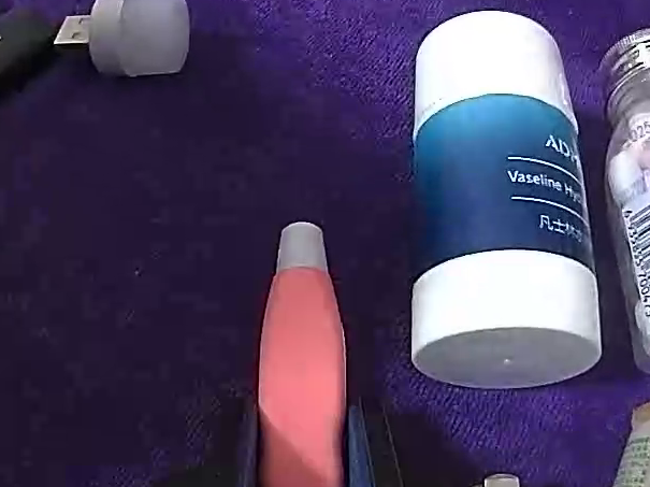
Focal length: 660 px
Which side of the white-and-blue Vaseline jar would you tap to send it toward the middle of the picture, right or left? right
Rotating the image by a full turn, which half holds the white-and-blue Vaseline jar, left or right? right
